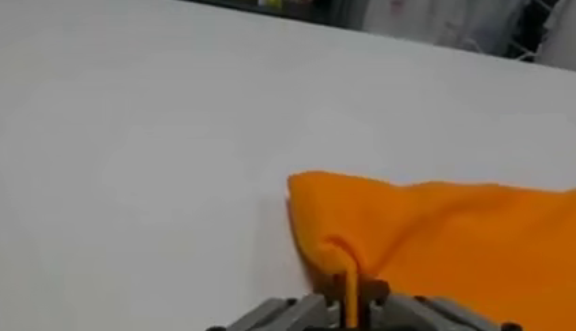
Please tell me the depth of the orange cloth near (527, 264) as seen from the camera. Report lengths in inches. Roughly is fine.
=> 10 inches.
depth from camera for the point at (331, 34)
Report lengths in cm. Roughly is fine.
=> 54 centimetres.
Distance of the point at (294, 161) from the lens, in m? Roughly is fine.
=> 0.32 metres.
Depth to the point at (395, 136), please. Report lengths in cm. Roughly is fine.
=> 37 centimetres.
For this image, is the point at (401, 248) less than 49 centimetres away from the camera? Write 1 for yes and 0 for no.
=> 1
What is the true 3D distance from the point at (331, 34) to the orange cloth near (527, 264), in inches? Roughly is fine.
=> 14 inches.
